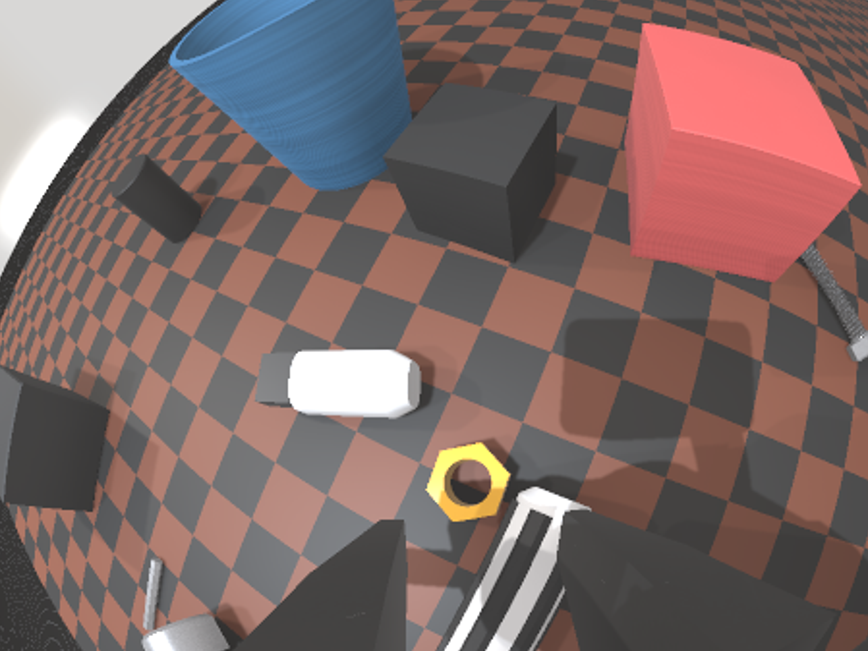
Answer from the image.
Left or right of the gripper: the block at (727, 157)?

Right.

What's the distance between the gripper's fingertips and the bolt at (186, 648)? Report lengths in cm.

10.5 centimeters.

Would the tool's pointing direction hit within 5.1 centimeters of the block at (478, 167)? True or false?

False.

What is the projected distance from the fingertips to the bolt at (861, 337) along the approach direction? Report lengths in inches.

0.4 inches.

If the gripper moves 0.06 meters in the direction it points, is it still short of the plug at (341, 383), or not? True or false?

False.

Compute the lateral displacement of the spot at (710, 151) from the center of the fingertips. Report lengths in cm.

Right 5.3 centimeters.

